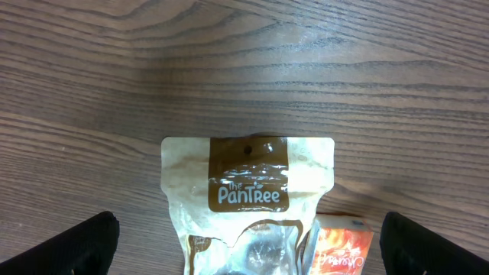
Which side of the packet at pixel column 340, row 234, left or right in the image, would need padding to protect it from a sideways knock against the beige PanTree pouch at pixel column 245, row 184? Left
Which would be the incorrect pick if the instruction was 'take the one on the left in this view', the beige PanTree pouch at pixel column 245, row 184 or the packet at pixel column 340, row 234? The packet
